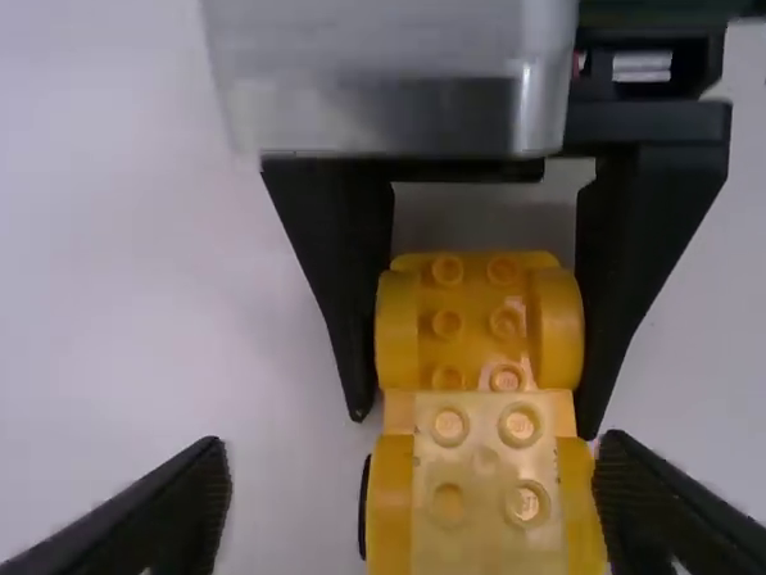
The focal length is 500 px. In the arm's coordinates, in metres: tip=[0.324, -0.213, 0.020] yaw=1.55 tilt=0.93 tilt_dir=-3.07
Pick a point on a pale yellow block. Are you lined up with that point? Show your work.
Pale yellow block: pixel (484, 474)
Going straight down, the gripper lands at: (423, 472)
Error right in the picture: about 0.014 m
Error up in the picture: about -0.001 m
Picture right, in the arm's axes = (cos(yaw), sin(yaw)) = (cos(1.55), sin(1.55)) = (0.021, 1.000)
Picture up, in the arm's axes = (-sin(yaw), cos(yaw)) = (-1.000, 0.021)
Move = error right * picture right + error up * picture up = 0.014 * (0.021, 1.000) + (-0.001) * (-1.000, 0.021) = (0.001, 0.014) m
Goal = tip + move = (0.324, -0.213) + (0.001, 0.014) = (0.325, -0.199) m
Length of the move = sqrt(0.001^2 + 0.014^2) = 0.014 m
Lined up (within 0.02 m)? 0.014 < 0.02, so yes
